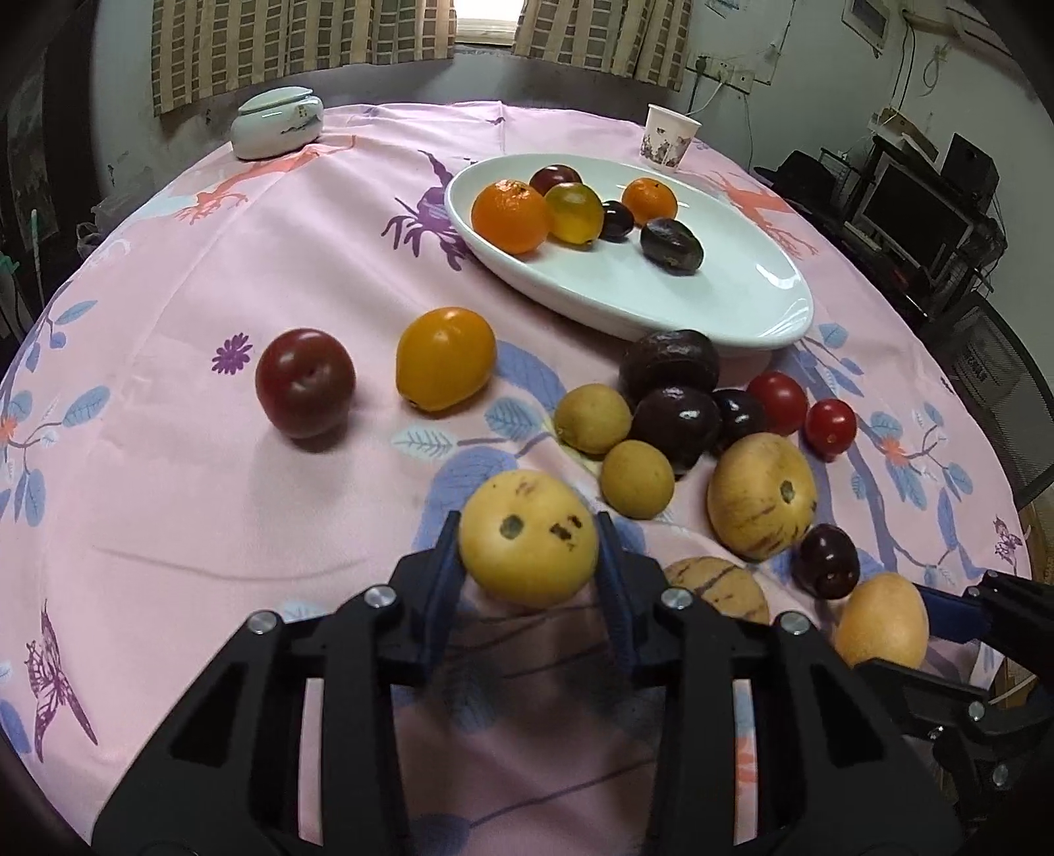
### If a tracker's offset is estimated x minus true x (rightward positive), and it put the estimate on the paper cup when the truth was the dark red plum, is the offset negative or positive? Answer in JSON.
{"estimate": "positive"}

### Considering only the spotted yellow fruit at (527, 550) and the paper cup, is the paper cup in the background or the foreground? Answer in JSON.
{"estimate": "the background"}

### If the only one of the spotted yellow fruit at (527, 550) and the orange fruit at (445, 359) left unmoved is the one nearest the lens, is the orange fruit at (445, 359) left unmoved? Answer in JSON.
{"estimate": "no"}

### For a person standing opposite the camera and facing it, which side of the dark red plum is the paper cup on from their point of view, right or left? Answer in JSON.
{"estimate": "left"}

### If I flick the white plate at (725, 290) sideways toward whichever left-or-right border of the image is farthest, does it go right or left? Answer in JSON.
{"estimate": "left"}

